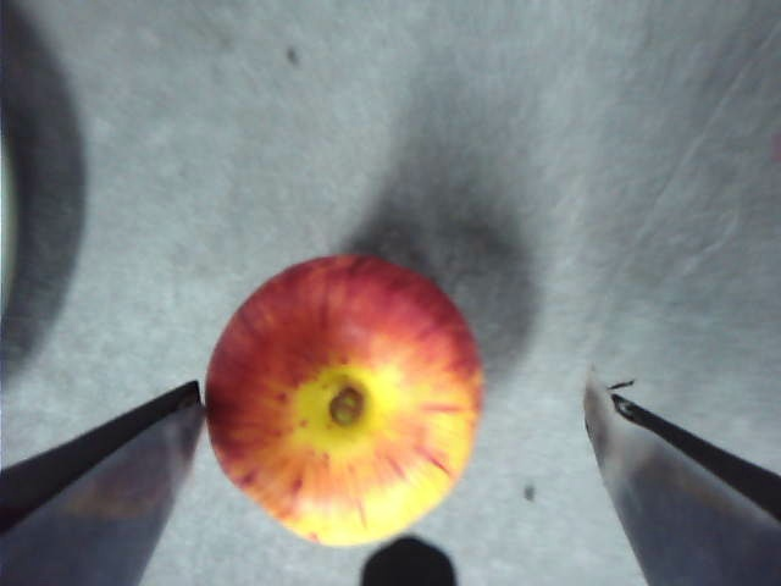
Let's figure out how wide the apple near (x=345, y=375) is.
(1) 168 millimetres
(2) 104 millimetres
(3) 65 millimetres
(3)
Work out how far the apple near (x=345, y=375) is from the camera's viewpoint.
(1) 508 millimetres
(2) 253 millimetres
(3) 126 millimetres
(3)
